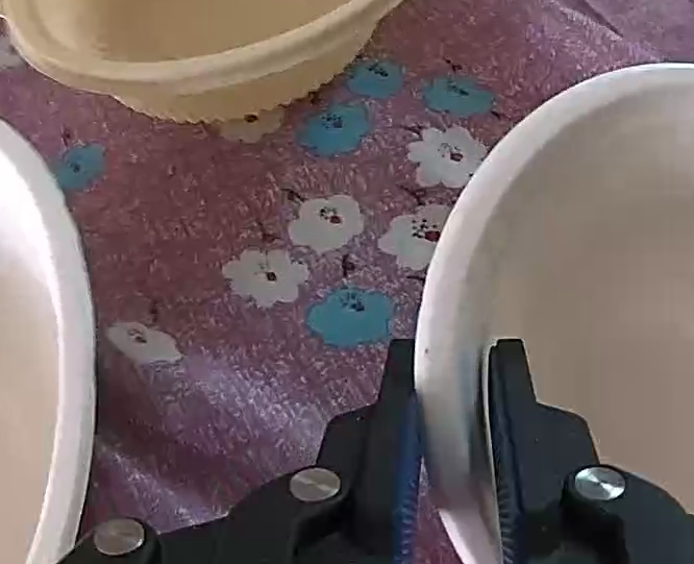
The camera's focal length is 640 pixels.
[request] Find the distance between the surface at column 296, row 334 and the camera.
[A] 16.9 centimeters [B] 30.2 centimeters [C] 9.4 centimeters [D] 54.0 centimeters
[reply] A
[request] How far is the surface at column 205, row 317 from me, looking through this camera?
[A] 45.2 centimeters [B] 73.5 centimeters [C] 17.2 centimeters [D] 27.9 centimeters
[reply] C
[request] How much is the distance from the surface at column 205, row 317 to the surface at column 152, row 240?
[A] 1.6 centimeters [B] 3.1 centimeters
[reply] B
[request] I want to know how far the surface at column 14, row 361 is from the camera.
[A] 16.1 centimeters [B] 4.9 centimeters [C] 2.7 centimeters [D] 8.9 centimeters
[reply] A
[request] I'm checking: the surface at column 152, row 240 further than 8 centimeters from the camera?
[A] No [B] Yes
[reply] B
[request] Depth of the surface at column 256, row 261 from the viewer?
[A] 9.2 centimeters [B] 17.8 centimeters [C] 4.8 centimeters
[reply] B
[request] What is the distance between the camera and the surface at column 131, row 292?
[A] 41.9 centimeters [B] 17.5 centimeters [C] 27.1 centimeters
[reply] B
[request] What's the depth to the surface at column 79, row 451?
[A] 10.2 centimeters [B] 22.3 centimeters
[reply] A
